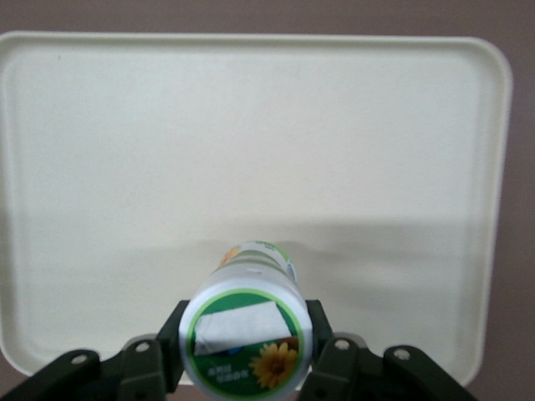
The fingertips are 0.104 meters off the table.
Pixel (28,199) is 0.000 meters above the table.
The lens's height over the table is 0.251 meters.
